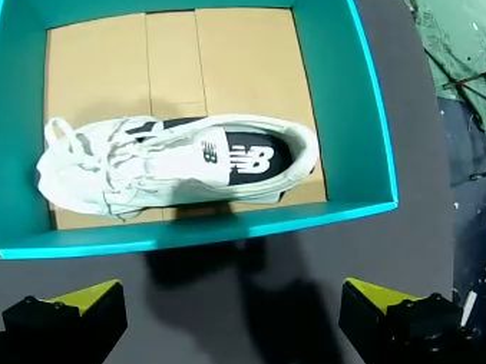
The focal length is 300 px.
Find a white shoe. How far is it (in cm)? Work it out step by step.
Location: (177, 164)
Opposite edges: (177, 123), (178, 206)
Apparent size = √((178 - 177)² + (206 - 123)²) = 83 px
Real size ≈ 7.5 cm
Distance from the camera = focal length · real size / apparent size = 300 · 7.5 / 83 = 27.1 cm
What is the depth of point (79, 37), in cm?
33.9
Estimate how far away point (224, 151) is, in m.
0.27
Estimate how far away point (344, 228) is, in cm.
39.7
